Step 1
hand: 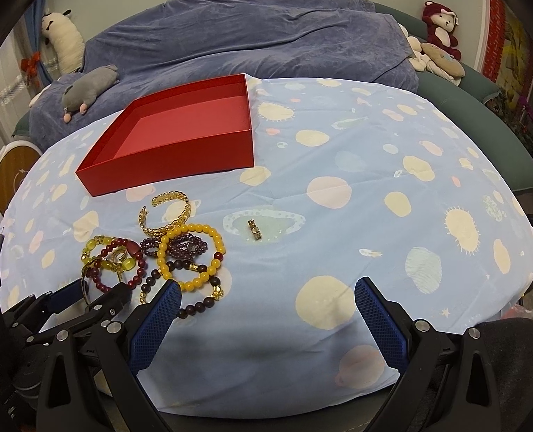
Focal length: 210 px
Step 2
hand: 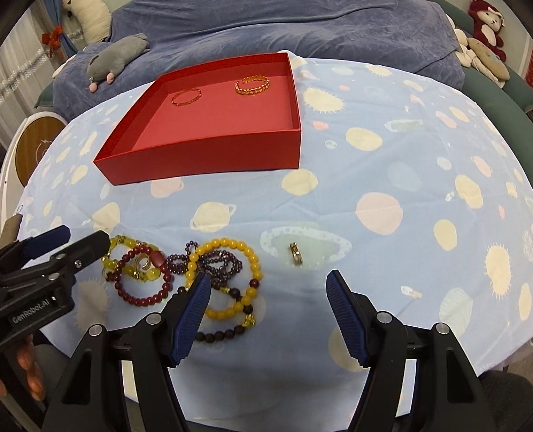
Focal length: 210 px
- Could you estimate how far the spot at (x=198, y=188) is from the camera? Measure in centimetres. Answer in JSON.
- {"value_cm": 21.3}
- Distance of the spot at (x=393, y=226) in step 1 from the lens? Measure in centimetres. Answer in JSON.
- {"value_cm": 18.5}
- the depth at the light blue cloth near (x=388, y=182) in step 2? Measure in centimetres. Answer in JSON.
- {"value_cm": 19.4}
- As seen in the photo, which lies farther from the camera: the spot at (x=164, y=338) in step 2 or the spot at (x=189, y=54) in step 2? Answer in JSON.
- {"value": "spot at (x=189, y=54) in step 2"}
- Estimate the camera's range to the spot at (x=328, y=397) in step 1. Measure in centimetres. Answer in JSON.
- {"value_cm": 10.4}
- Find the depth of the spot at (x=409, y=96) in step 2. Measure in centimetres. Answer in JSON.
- {"value_cm": 28.4}
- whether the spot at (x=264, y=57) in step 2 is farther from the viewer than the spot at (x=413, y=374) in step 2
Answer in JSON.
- {"value": true}
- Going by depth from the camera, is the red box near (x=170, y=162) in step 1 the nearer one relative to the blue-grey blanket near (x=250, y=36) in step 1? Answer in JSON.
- {"value": true}
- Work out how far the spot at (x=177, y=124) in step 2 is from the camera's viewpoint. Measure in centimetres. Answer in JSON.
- {"value_cm": 28.1}
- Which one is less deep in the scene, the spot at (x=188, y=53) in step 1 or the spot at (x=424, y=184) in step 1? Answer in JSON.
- {"value": "spot at (x=424, y=184) in step 1"}
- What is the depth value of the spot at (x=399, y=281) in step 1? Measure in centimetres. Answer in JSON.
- {"value_cm": 15.1}
